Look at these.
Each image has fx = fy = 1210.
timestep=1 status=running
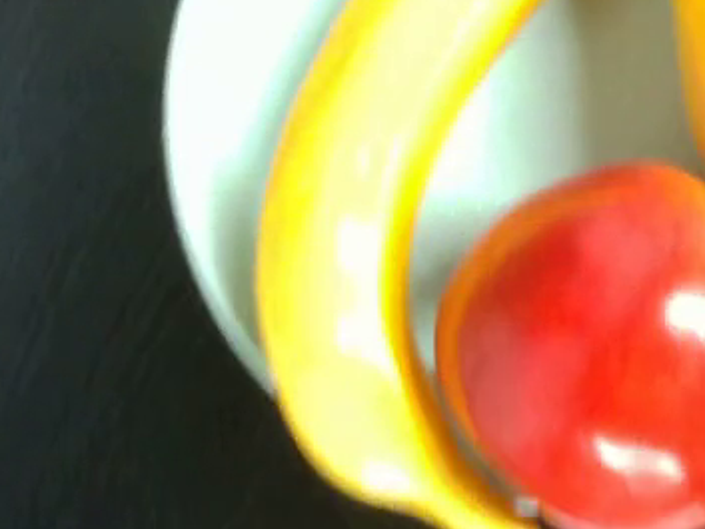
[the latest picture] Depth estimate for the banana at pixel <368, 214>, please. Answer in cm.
In camera coordinates, the banana at pixel <368, 214> has a depth of 27.5 cm.

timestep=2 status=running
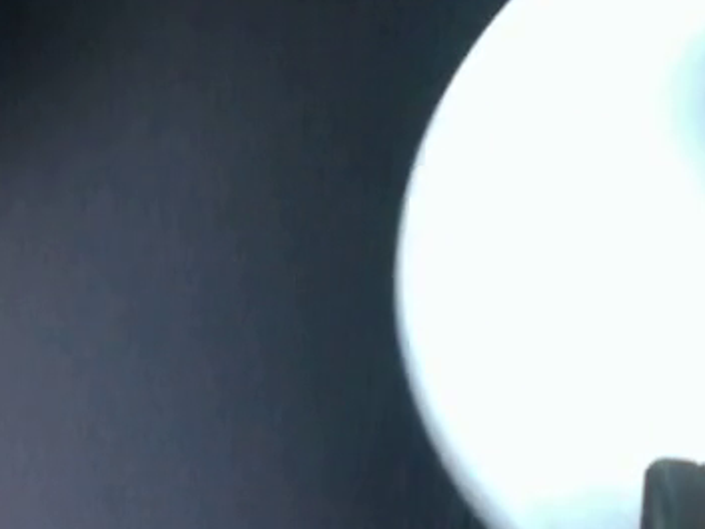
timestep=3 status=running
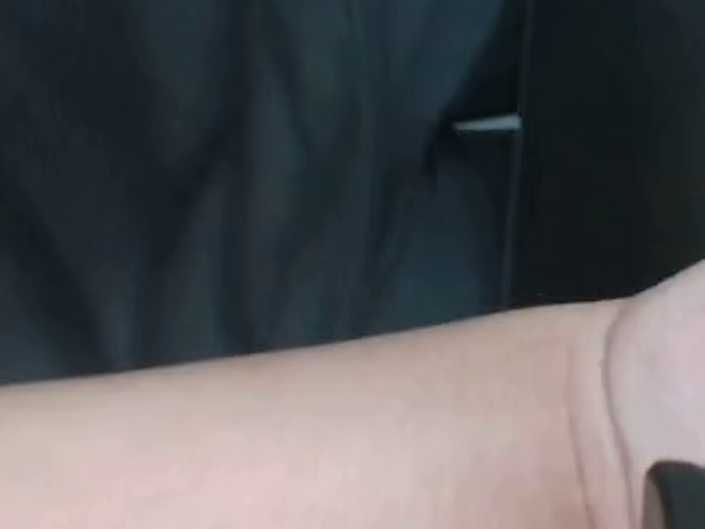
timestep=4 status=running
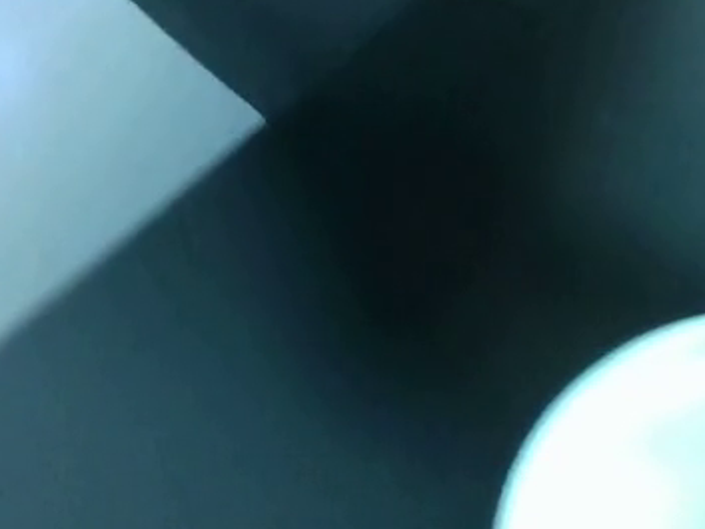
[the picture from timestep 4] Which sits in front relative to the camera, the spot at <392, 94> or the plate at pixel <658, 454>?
Of the two, the spot at <392, 94> and the plate at pixel <658, 454>, the one nearest the camera is the plate at pixel <658, 454>.

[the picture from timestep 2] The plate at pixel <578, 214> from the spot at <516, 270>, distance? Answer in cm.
The Euclidean distance from the plate at pixel <578, 214> to the spot at <516, 270> measures 1.9 cm.

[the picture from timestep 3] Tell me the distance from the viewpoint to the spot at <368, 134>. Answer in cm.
Measured from the camera, the spot at <368, 134> is 47.8 cm away.

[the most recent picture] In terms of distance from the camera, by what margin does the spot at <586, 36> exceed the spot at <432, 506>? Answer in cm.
How much farther the spot at <586, 36> is than the spot at <432, 506> from the camera: 8.2 cm.

